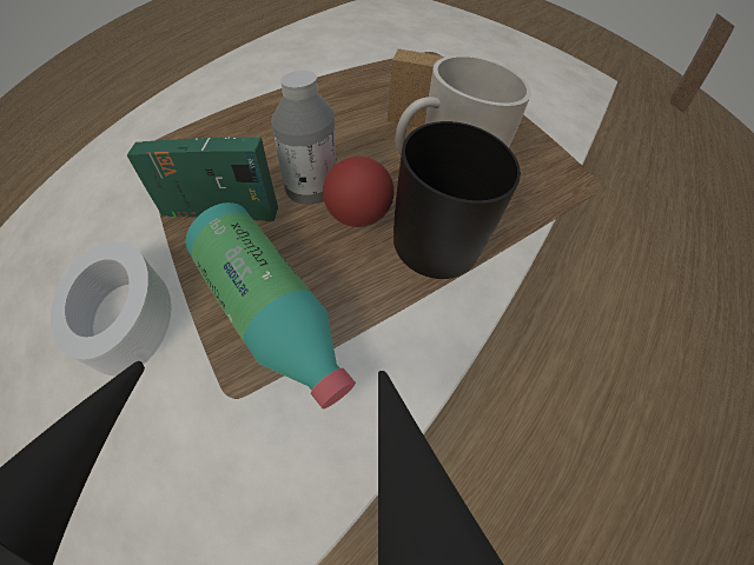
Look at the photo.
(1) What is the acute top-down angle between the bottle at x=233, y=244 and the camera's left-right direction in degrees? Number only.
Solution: 50
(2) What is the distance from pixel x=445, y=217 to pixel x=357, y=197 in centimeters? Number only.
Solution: 8.7
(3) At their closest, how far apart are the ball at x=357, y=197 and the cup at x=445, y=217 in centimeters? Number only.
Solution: 0.5
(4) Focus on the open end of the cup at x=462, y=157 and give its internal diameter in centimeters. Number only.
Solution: 8.7
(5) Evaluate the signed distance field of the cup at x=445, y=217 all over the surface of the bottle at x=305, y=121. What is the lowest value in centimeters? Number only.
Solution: 7.3
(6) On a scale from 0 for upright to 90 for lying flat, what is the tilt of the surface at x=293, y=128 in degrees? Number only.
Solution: 30
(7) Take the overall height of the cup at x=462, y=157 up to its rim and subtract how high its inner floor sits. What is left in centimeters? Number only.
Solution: 10.4
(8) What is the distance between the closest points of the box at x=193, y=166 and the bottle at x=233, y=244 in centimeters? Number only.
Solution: 1.7
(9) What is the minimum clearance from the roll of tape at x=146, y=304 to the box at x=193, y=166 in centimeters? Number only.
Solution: 6.6
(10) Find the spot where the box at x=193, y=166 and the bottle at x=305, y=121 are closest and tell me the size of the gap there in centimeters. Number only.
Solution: 1.7
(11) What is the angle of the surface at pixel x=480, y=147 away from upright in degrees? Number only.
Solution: 0
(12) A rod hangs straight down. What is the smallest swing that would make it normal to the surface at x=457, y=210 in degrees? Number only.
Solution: 90
